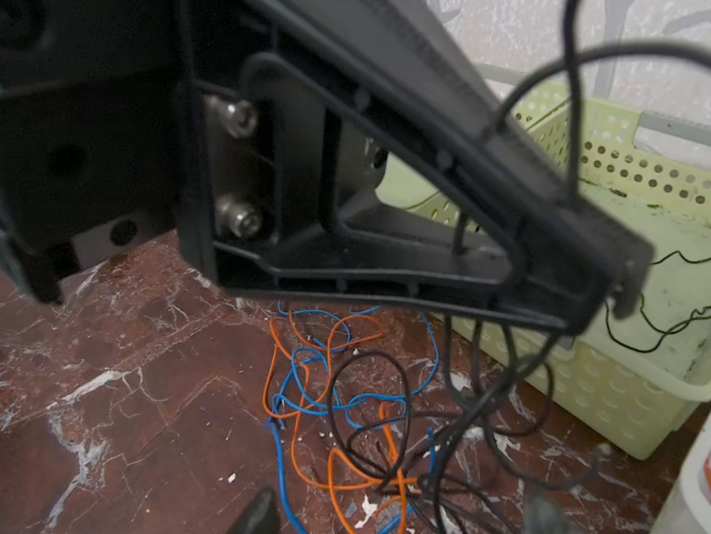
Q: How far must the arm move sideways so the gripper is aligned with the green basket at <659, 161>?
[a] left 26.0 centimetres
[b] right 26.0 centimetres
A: b
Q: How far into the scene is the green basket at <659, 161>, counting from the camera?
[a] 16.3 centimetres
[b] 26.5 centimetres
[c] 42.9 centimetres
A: c
